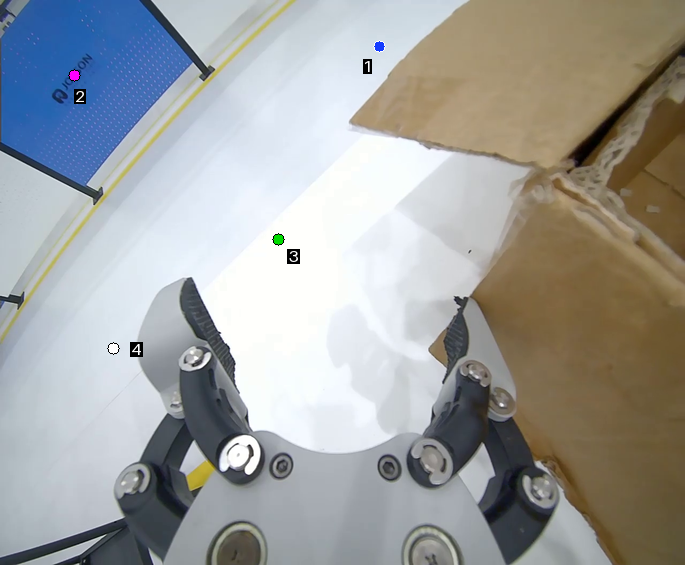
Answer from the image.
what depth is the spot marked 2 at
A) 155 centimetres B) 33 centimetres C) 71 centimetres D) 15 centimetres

A) 155 centimetres

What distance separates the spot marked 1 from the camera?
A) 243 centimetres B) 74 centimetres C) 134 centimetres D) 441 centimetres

C) 134 centimetres

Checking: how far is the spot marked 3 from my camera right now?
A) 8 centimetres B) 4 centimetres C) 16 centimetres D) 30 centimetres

D) 30 centimetres

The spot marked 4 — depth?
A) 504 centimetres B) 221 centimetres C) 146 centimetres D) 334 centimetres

C) 146 centimetres

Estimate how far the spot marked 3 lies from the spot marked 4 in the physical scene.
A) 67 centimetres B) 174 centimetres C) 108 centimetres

B) 174 centimetres

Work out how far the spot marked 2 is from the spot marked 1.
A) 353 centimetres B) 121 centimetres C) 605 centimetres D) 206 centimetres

D) 206 centimetres

